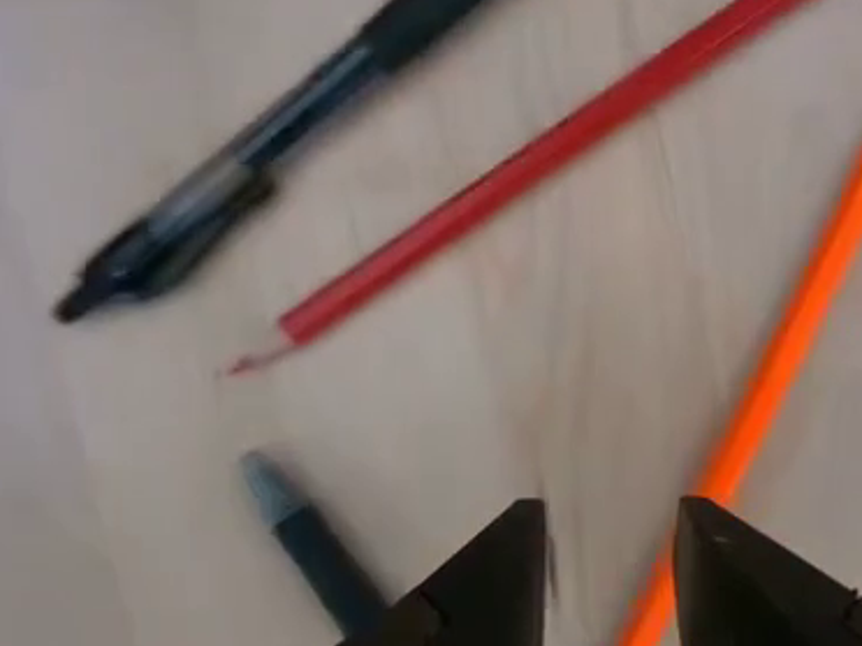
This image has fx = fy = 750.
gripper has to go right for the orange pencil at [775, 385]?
yes
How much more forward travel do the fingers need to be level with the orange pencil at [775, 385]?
5 centimeters
